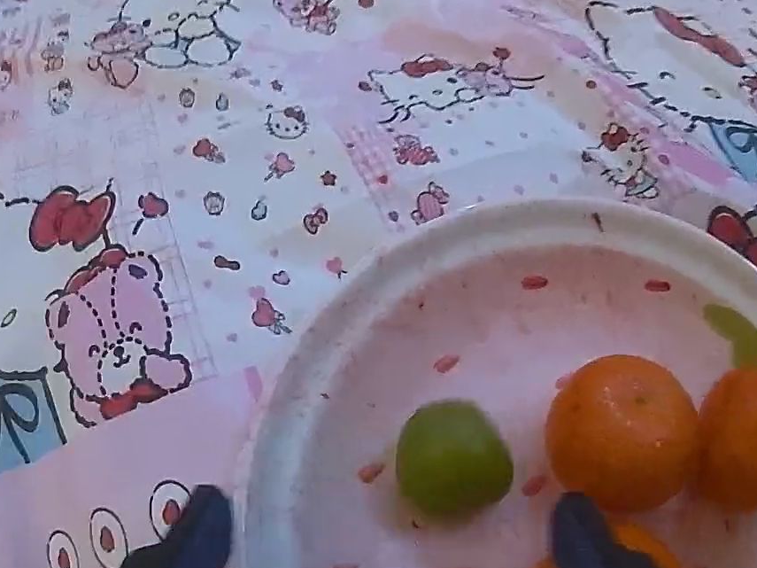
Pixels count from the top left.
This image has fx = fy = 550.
Q: how far is it the pink cartoon-cat tablecloth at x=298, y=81 to the plate at x=652, y=231
A: 16.4 centimetres
Q: Looking at this photo, is the small green fruit or the pink cartoon-cat tablecloth farther from where the picture was taken?
A: The pink cartoon-cat tablecloth
Q: How wide does the small green fruit measure?
A: 2.9 centimetres
